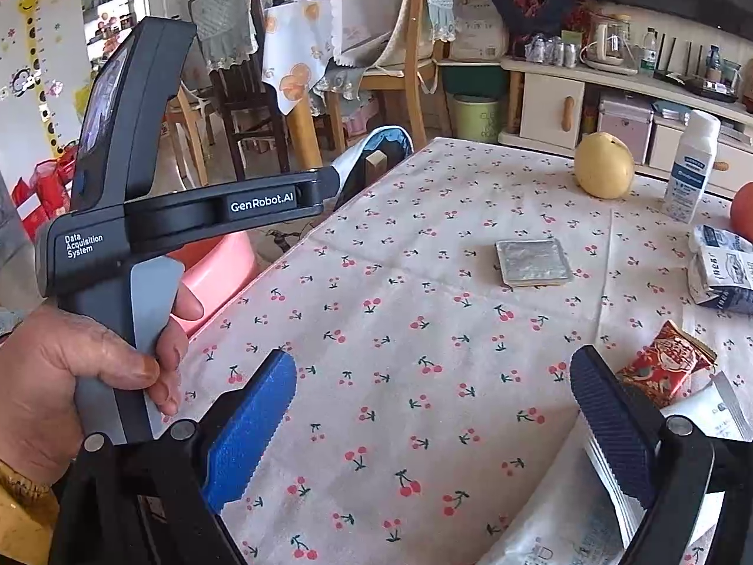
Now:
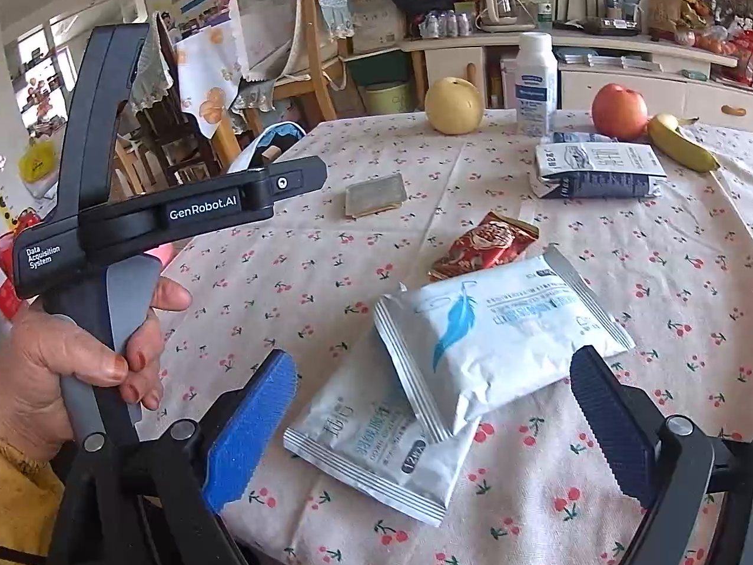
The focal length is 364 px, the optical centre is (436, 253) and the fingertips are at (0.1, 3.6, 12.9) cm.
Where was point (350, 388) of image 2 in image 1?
[548, 527]
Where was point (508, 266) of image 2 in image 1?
[696, 397]
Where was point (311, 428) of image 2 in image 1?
out of view
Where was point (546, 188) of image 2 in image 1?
[705, 296]
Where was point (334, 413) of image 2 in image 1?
[533, 556]
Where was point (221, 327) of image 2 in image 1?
[342, 402]
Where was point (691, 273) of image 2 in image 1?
out of view
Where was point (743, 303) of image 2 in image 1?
out of view
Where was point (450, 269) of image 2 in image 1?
[636, 387]
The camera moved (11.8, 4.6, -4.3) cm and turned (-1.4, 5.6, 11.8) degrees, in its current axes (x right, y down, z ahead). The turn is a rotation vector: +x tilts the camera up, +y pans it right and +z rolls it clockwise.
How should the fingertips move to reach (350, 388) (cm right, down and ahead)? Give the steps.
Match in image 1: (548, 527)
Lens distortion: too large to triangulate
Depth: about 19.0 cm
Right of the camera: about -4.8 cm
Down from the camera: about 7.6 cm
From the fingertips = (right, down, depth) - fingertips = (-4.8, 7.6, 19.0) - (0.1, 3.6, 12.9) = (-4.9, 4.0, 6.1) cm
If I closed now, would that point be between the fingertips? no
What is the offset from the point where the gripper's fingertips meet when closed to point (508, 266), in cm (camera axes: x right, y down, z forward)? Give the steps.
Match in image 1: (696, 397)
Lens distortion: too large to triangulate
Depth: about 23.1 cm
Right of the camera = (x - centre x) * depth / focal length = (508 - 436) * 23.1 / 364 = 4.6 cm
Down from the camera = (y - centre y) * depth / focal length = (266 - 253) * 23.1 / 364 = 0.8 cm
From the fingertips = (right, down, depth) - fingertips = (4.6, 0.8, 23.1) - (0.1, 3.6, 12.9) = (4.5, -2.8, 10.2) cm
If I closed now, would that point be between the fingertips? no
